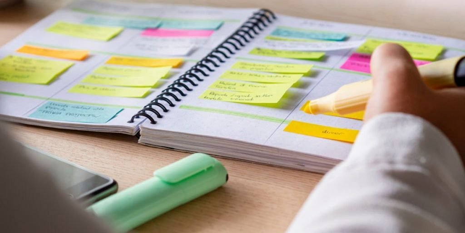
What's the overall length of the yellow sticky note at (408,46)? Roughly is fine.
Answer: 7 cm.
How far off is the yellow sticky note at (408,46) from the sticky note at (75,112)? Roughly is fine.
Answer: 29 cm.
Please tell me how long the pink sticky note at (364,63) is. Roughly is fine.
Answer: 7 cm.
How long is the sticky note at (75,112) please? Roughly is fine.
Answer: 7 cm.
